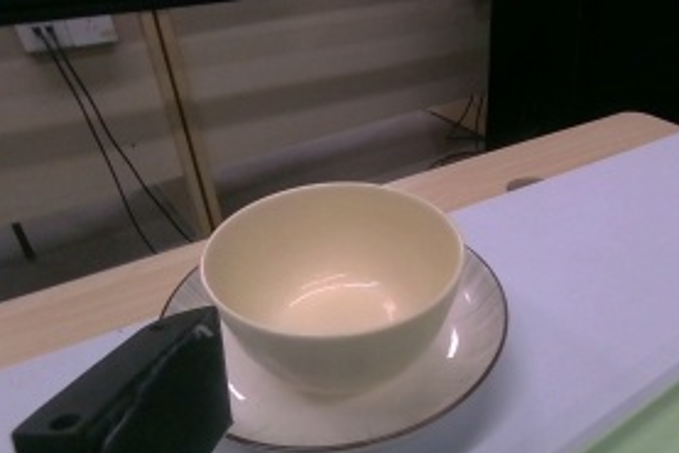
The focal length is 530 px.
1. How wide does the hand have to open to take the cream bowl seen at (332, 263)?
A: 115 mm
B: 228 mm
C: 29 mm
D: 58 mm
A
